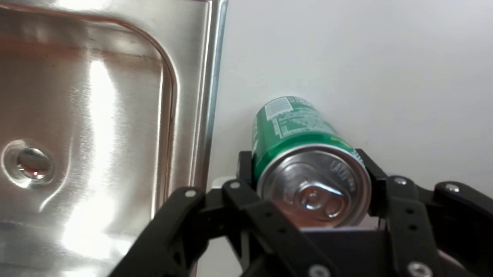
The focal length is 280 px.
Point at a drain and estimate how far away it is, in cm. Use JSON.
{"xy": [33, 161], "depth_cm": 26.6}
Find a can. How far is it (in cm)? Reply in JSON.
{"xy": [310, 174], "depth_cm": 12.7}
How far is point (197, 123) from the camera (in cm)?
23.6
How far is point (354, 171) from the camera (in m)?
0.128
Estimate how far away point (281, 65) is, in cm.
22.6
